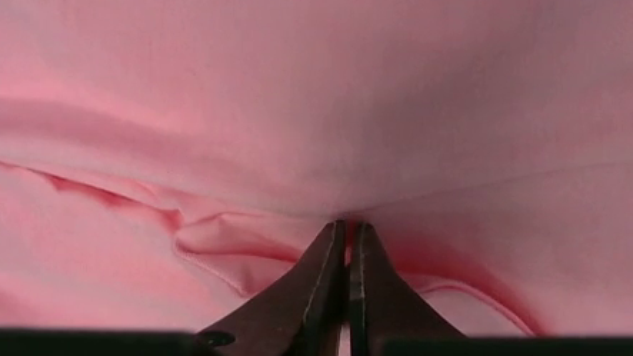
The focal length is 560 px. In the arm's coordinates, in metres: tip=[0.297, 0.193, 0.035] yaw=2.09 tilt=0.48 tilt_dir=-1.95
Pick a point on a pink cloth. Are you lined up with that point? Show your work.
Pink cloth: pixel (193, 53)
Spot straight below the gripper: (359, 222)
Gap right in the picture ≈ -0.049 m
Gap up in the picture ≈ 0.042 m
Picture right, in the arm's axes = (cos(yaw), sin(yaw)) = (cos(2.09), sin(2.09)) = (-0.496, 0.868)
Picture up, in the arm's axes = (-sin(yaw), cos(yaw)) = (-0.868, -0.496)
Move = gap right · picture right + gap up · picture up = -0.049 · (-0.496, 0.868) + 0.042 · (-0.868, -0.496) = (-0.012, -0.063) m
New position = tip + move = (0.297, 0.193) + (-0.012, -0.063) = (0.285, 0.130) m
Length of the move = √((-0.012)² + (-0.063)²) = 0.064 m
Lined up (within 0.02 m)? 0.064 ≥ 0.02, so no
